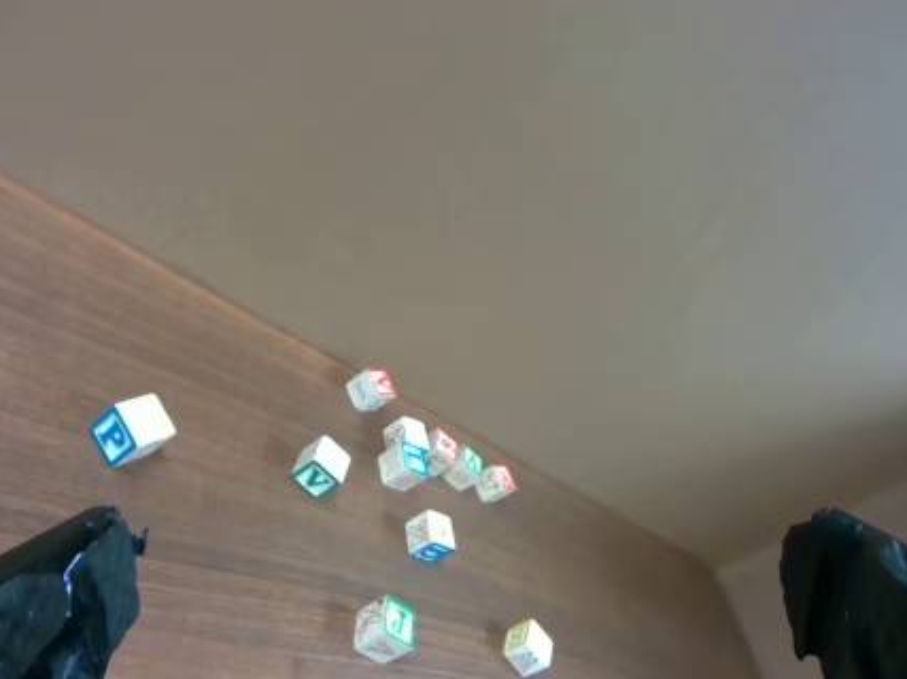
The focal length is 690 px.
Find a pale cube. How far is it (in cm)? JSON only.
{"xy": [134, 427], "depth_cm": 40.4}
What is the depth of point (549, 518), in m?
0.816
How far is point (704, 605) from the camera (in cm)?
105.1
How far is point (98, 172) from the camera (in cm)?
48.4
